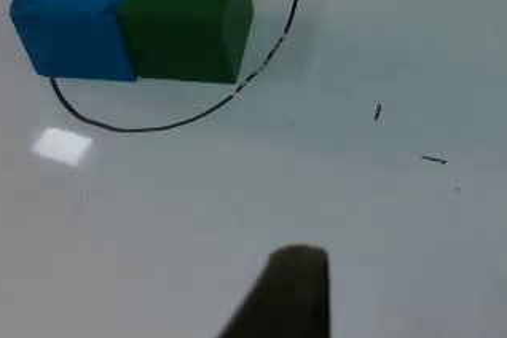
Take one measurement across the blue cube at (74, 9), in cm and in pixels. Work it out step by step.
Physical size ≈ 4.8 cm
Endpoints: (10, 8), (117, 10)
Apparent size = √((117 − 10)² + (10 − 8)²) = 107 px
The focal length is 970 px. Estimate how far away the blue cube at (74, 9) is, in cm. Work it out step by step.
Distance from the camera = focal length × physical size / apparent size = 970 × 4.8 / 107 = 43.5 cm
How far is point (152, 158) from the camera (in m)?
0.442
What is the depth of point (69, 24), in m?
0.444
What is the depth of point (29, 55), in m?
0.462
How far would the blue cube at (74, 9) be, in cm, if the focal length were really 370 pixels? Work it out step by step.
Distance from the camera = focal length × physical size / apparent size = 370 × 4.8 / 107 = 16.6 cm
